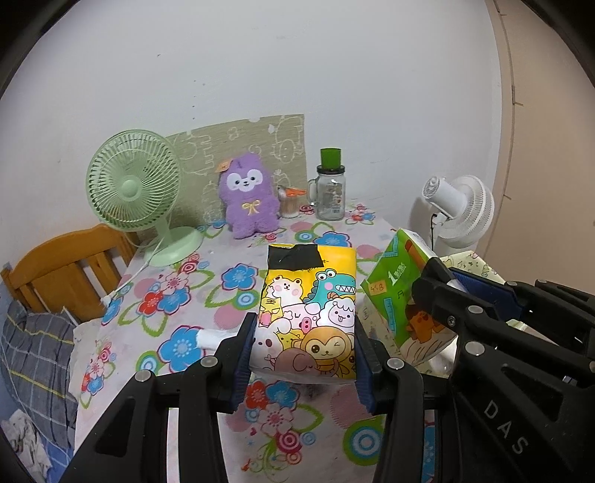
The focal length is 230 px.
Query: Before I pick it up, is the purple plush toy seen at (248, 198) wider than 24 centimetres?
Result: Nope
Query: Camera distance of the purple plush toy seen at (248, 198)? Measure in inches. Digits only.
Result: 20.6
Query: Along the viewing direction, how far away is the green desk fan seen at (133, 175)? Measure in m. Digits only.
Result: 0.320
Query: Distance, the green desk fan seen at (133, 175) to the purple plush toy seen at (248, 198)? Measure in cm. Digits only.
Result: 27.7
